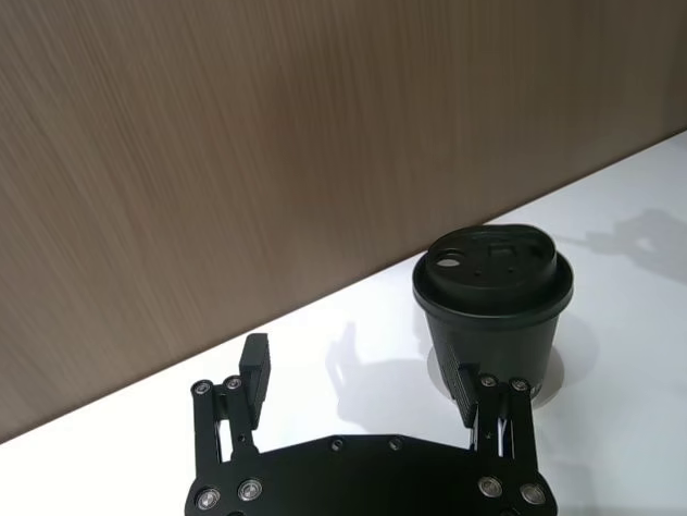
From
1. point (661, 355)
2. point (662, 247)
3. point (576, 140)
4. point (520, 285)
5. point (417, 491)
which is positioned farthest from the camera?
point (576, 140)

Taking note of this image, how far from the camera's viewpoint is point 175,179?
322 millimetres

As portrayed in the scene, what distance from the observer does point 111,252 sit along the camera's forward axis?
1.049ft

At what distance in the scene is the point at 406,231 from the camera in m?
0.45

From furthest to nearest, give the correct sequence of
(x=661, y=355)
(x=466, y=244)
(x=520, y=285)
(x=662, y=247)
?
(x=662, y=247) → (x=661, y=355) → (x=466, y=244) → (x=520, y=285)

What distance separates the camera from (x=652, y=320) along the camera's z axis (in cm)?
30.9

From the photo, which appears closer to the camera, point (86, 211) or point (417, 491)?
point (417, 491)

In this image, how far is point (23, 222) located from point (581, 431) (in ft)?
1.24

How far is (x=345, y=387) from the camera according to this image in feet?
1.02

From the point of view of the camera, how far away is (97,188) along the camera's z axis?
29.9cm

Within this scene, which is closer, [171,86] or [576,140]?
[171,86]

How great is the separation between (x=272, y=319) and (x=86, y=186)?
19.3 centimetres

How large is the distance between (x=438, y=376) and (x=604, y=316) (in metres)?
0.14

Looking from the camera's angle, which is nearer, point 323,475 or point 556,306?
point 323,475

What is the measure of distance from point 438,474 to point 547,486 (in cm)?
2.6

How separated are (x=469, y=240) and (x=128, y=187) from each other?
24.0 cm

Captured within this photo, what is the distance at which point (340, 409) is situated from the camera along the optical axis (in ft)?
0.96

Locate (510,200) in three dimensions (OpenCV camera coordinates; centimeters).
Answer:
(19.9, -6.8, 51.1)

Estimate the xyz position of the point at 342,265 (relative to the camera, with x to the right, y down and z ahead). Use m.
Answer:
(-0.001, 0.007, 0.429)

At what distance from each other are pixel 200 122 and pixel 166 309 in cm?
15.6

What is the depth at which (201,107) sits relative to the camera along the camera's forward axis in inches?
12.24

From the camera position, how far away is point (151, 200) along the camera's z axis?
32.0 centimetres

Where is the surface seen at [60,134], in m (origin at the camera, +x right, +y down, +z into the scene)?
(-0.186, -0.081, 0.277)
